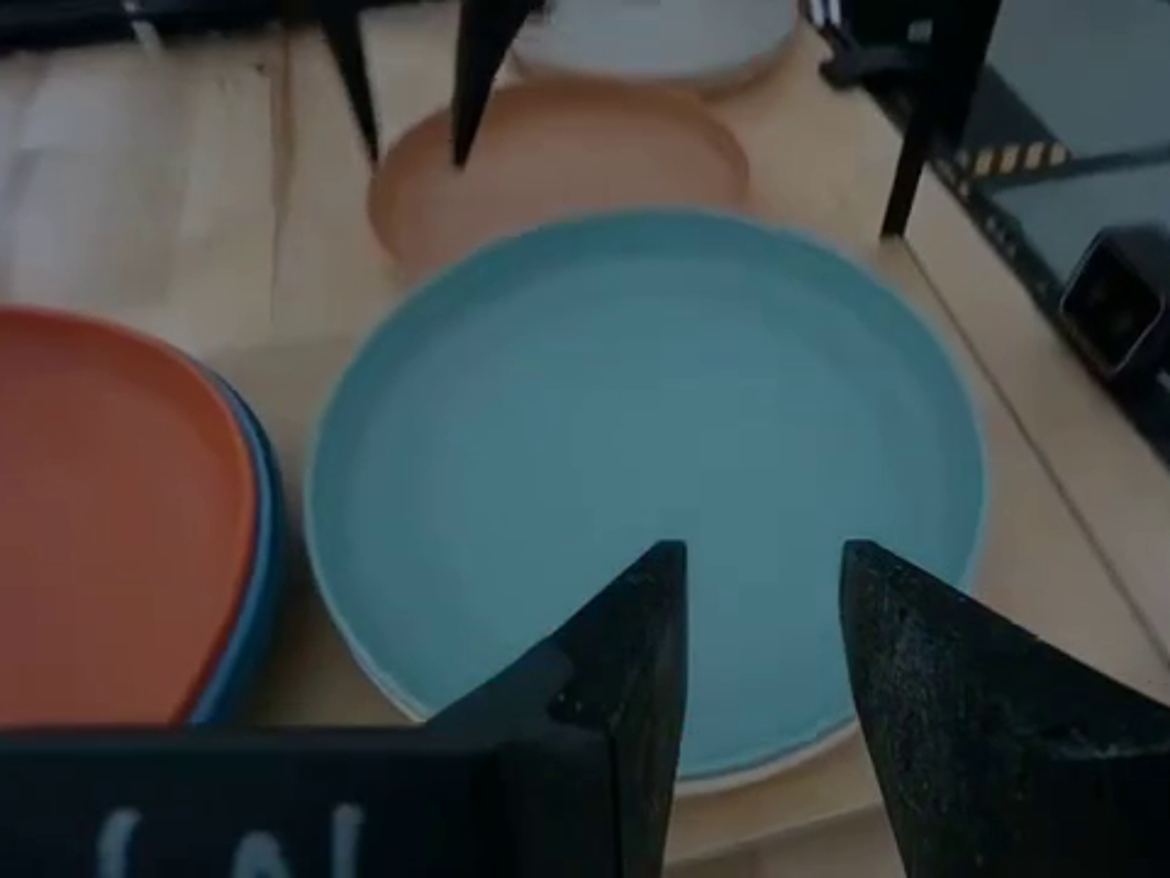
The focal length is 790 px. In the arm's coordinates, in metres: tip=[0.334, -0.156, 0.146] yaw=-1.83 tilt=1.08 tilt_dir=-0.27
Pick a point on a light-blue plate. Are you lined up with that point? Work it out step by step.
Light-blue plate: pixel (652, 440)
Where the gripper would land, going straight down: (747, 829)
Error right in the picture ≈ -0.028 m
Error up in the picture ≈ 0.117 m
Picture right, in the arm's axes = (cos(yaw), sin(yaw)) = (cos(-1.83), sin(-1.83)) = (-0.256, -0.967)
Picture up, in the arm's axes = (-sin(yaw), cos(yaw)) = (0.967, -0.256)
Move = error right × picture right + error up × picture up = -0.028 × (-0.256, -0.967) + 0.117 × (0.967, -0.256) = (0.120, -0.003) m
Target = tip + move = (0.334, -0.156) + (0.120, -0.003) = (0.454, -0.159) m
Distance to move = √(0.120² + (-0.003)²) = 0.120 m
Lined up (within 0.02 m)? 0.120 ≥ 0.02, so no
